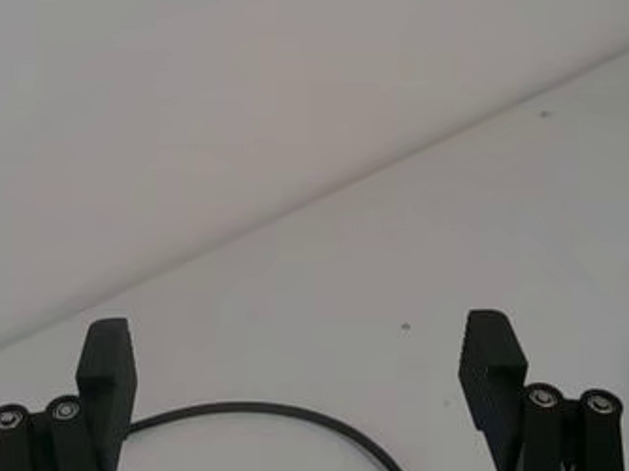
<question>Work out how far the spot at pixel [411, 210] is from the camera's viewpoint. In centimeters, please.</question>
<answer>47.1 centimeters</answer>
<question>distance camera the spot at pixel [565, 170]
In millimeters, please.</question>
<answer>476 millimeters</answer>
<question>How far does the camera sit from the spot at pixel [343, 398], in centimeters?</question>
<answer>34.1 centimeters</answer>
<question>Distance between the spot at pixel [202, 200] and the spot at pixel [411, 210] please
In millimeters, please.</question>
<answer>132 millimeters</answer>
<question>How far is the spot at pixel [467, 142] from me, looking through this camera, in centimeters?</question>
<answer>53.7 centimeters</answer>
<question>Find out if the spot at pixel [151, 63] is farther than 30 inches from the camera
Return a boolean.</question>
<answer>False</answer>
